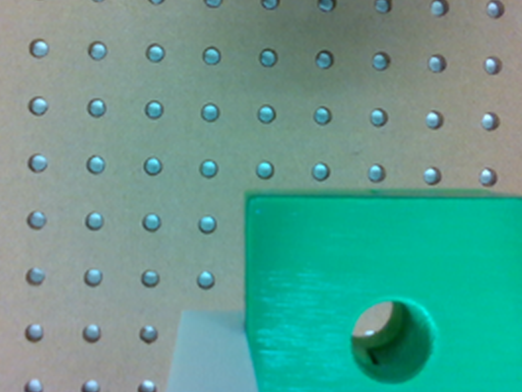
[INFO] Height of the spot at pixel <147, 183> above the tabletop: 0.0 centimeters
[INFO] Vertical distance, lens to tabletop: 27.1 centimeters
